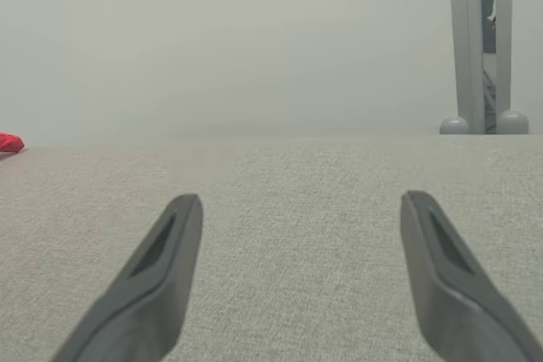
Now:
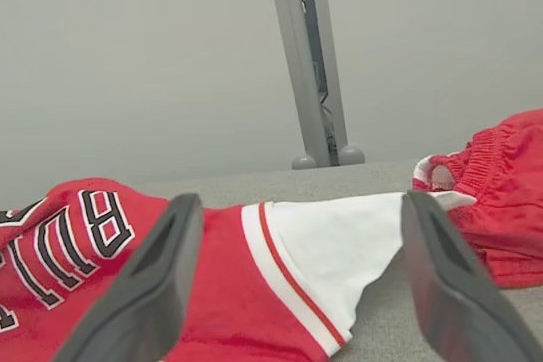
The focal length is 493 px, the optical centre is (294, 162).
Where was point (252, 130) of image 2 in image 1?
[398, 86]
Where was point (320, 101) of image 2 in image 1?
[484, 60]
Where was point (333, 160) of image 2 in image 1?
[489, 125]
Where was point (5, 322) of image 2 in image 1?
hidden
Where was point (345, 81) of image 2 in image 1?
[518, 35]
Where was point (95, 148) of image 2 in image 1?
[228, 95]
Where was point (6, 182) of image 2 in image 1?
[140, 123]
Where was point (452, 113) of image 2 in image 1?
out of view
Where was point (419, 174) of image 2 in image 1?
out of view
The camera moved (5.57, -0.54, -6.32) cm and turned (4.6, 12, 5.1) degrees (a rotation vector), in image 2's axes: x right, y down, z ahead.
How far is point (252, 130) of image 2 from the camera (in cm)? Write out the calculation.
Match in image 1: (398, 86)
Lens distortion: small
Corrected for the turn = (398, 86) rotated by (-4.6, -12, -5.1) degrees = (288, 123)
Parallax in x = 288 - 252 = 36 px
Pixels from centre = 288 - 294 = -6 px
Depth = (focal length * move right - pixels from centre * move ahead) / parallax = (493 * 5.57 - (-6) * (-6.32)) / 36 = (2746.01 - 37.92) / 36 = 2708.09 / 36 = 75.2 cm
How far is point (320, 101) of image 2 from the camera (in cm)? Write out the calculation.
Match in image 1: (484, 60)
Lens distortion: small
Corrected for the turn = (484, 60) rotated by (-4.6, -12, -5.1) degrees = (364, 94)
Parallax in x = 364 - 320 = 44 px
Pixels from centre = 364 - 294 = 70 px
Depth = (focal length * move right - pixels from centre * move ahead) / parallax = (493 * 5.57 - 70 * (-6.32)) / 44 = (2746.01 - (-442.4)) / 44 = 3188.41 / 44 = 72.5 cm
